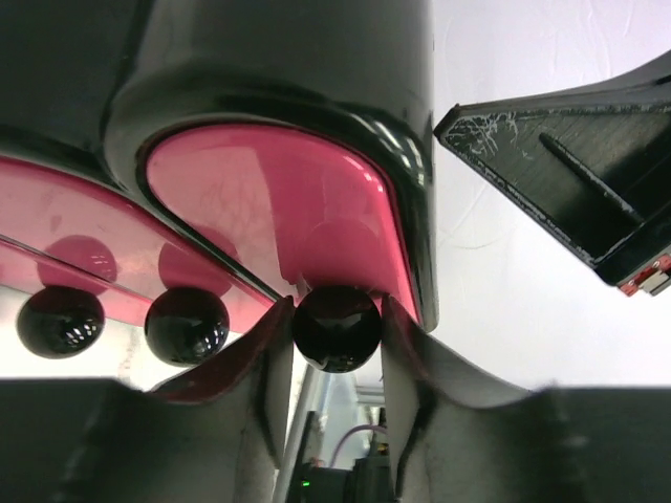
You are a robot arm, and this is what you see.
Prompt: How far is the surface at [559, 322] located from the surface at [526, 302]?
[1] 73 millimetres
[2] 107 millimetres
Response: [1] 73 millimetres

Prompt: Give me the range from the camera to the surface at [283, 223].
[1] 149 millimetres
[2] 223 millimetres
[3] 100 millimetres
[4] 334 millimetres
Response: [3] 100 millimetres

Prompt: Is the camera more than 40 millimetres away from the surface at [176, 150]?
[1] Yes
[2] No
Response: [1] Yes

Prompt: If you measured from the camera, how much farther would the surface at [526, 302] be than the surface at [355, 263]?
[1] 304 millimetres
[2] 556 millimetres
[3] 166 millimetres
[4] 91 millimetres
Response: [2] 556 millimetres

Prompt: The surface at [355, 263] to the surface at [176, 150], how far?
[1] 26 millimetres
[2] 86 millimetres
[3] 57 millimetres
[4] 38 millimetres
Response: [3] 57 millimetres

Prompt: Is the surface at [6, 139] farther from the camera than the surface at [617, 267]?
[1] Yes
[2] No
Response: [2] No

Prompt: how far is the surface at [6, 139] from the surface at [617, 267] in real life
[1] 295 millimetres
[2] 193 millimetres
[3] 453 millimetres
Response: [2] 193 millimetres

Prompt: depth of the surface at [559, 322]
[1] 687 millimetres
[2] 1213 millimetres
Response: [1] 687 millimetres

